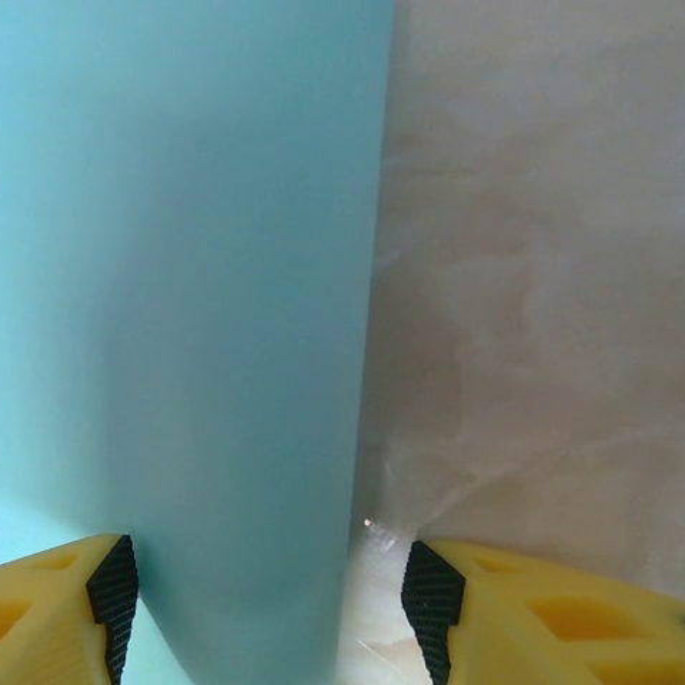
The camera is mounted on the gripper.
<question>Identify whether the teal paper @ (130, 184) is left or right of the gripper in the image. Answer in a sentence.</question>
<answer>With respect to the fingers, the teal paper @ (130, 184) is located on the left.</answer>
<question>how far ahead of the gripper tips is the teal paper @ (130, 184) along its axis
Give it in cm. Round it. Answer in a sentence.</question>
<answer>Along the tool axis, the teal paper @ (130, 184) sits beyond the tool tip by 2cm.</answer>
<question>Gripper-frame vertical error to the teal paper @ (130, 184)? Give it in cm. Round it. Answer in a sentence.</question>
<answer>The up/down move of the end effector in its own frame that lines it up with the teal paper @ (130, 184) is 6cm up.</answer>
